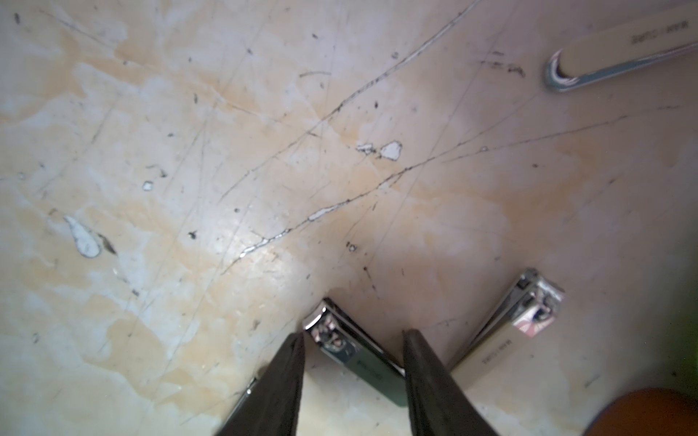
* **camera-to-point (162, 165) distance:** 3.5 inches
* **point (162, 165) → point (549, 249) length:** 5.7 inches
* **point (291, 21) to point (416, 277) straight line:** 3.7 inches
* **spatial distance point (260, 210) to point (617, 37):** 5.2 inches
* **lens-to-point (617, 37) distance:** 3.1 inches
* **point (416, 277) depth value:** 3.7 inches
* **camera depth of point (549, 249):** 3.6 inches
